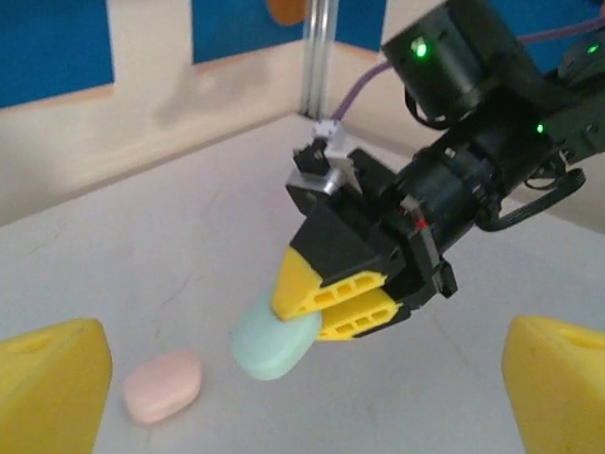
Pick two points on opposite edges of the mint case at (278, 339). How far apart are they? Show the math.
Actual size ≈ 4.0 cm
Edges: (246, 315), (302, 357)
Size in the image = √((302 − 246)² + (357 − 315)²) = 70 px
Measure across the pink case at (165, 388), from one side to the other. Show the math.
Actual size ≈ 4.4 cm
Edges: (151, 360), (177, 412)
Size in the image = √((177 − 151)² + (412 − 360)²) = 58 px
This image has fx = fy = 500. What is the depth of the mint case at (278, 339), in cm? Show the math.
Distance = focal length × actual size ÷ size in the image = 500 × 4.0 ÷ 70 = 28.6 cm
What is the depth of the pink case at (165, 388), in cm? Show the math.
Distance = focal length × actual size ÷ size in the image = 500 × 4.4 ÷ 58 = 37.9 cm
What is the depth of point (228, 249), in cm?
55.8
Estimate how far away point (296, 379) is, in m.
0.411
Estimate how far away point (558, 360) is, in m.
0.073
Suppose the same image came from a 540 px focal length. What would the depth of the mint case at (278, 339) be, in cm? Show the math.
Distance = focal length × actual size ÷ size in the image = 540 × 4.0 ÷ 70 = 30.9 cm
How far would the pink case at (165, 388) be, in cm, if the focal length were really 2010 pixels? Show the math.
Distance = focal length × actual size ÷ size in the image = 2010 × 4.4 ÷ 58 = 152.5 cm
